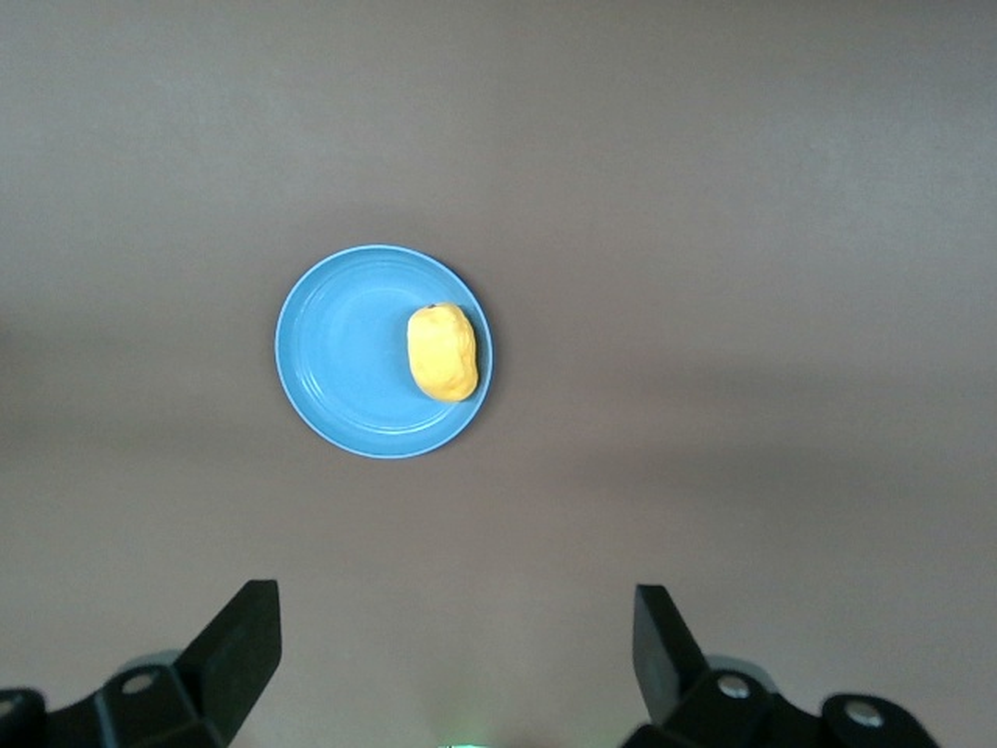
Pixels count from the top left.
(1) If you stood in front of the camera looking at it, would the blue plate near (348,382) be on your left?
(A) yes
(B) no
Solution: (B) no
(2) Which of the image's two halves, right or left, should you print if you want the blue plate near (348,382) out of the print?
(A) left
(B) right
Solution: (B) right
